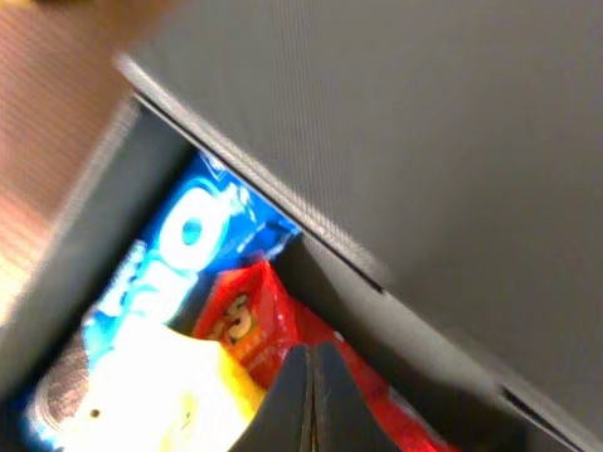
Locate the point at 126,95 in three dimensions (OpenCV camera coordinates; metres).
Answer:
(-0.077, -0.058, 0.180)

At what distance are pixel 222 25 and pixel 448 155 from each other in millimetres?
64

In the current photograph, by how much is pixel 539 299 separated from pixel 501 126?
45 mm

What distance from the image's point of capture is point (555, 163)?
106 mm

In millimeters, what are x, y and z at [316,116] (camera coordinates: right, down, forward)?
(4, -26, 98)

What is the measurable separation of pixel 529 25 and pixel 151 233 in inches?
5.48

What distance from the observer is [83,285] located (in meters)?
0.15

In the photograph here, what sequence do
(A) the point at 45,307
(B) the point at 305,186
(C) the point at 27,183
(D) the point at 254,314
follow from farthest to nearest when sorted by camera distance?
(C) the point at 27,183, (D) the point at 254,314, (A) the point at 45,307, (B) the point at 305,186

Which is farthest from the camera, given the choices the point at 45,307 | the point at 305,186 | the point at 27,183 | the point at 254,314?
the point at 27,183

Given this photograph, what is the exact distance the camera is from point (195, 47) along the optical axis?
96mm

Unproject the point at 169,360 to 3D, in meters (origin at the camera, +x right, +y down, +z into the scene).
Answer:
(-0.047, 0.048, 0.147)

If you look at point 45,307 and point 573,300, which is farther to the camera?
point 45,307

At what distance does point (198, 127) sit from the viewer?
0.311 feet

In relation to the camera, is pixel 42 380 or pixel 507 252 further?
pixel 42 380

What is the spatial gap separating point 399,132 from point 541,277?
52 millimetres

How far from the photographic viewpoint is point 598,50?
0.366 feet

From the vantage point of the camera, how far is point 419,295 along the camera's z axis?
97mm

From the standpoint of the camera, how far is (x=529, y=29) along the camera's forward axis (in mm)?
109

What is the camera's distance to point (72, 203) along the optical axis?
111 millimetres

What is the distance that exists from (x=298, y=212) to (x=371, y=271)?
0.02 m

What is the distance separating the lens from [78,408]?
166 millimetres

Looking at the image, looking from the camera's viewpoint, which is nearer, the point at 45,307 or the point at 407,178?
the point at 407,178

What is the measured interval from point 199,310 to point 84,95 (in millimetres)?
111
